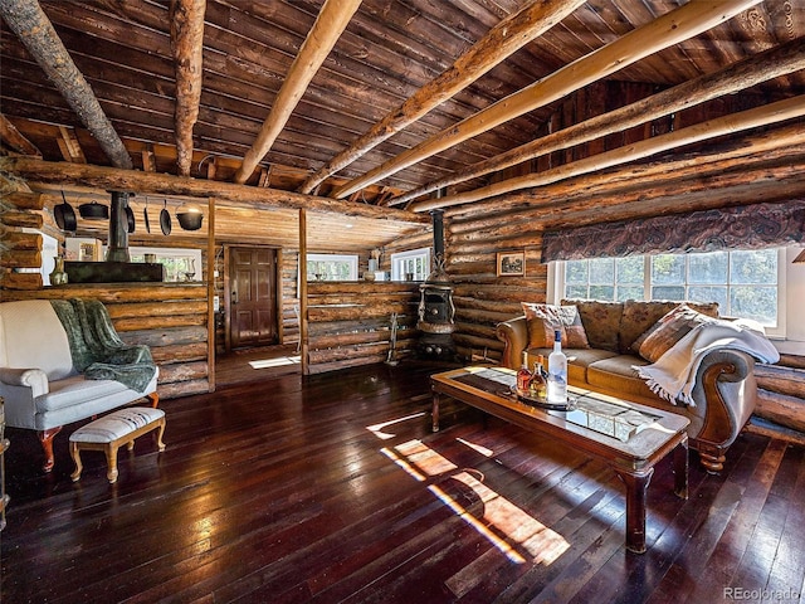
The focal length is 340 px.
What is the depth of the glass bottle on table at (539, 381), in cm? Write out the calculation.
Endpoints: (538, 360), (538, 401)
Actual size: about 28.7 cm
Apparent size = 401 - 360 = 41 px
Distance = focal length * actual size / apparent size = 340 * 28.7 / 41 = 238.0 cm
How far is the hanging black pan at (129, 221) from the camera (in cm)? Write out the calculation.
Endpoints: (128, 205), (133, 233)
Actual size: about 34.1 cm
Apparent size = sqrt((133 - 128)^2 + (233 - 205)^2) = 28 px
Distance = focal length * actual size / apparent size = 340 * 34.1 / 28 = 414.1 cm
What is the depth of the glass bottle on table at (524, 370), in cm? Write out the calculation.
Endpoints: (527, 352), (520, 395)
Actual size: about 32.2 cm
Apparent size = sqrt((527 - 520)^2 + (395 - 352)^2) = 44 px
Distance = focal length * actual size / apparent size = 340 * 32.2 / 44 = 248.8 cm
